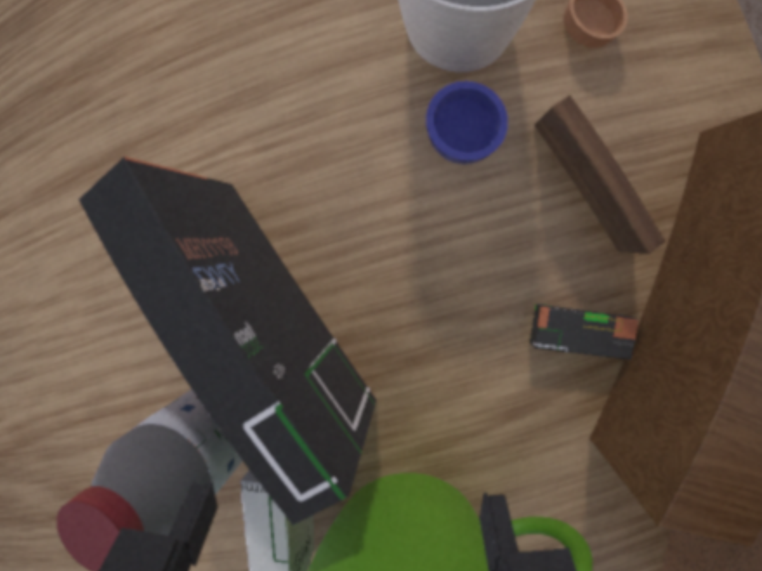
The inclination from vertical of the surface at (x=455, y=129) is 90°.
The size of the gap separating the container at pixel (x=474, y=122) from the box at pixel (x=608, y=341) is 7.8 centimetres.
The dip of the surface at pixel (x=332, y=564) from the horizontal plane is 89°.
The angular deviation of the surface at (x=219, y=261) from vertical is 0°.
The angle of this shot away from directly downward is 7°.
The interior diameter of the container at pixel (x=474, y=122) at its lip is 3.2 centimetres.
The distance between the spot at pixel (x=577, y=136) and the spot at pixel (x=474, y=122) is 5.8 centimetres.
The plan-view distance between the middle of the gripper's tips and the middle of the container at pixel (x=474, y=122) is 13.0 centimetres.
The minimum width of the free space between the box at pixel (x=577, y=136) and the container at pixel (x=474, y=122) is 1.7 centimetres.
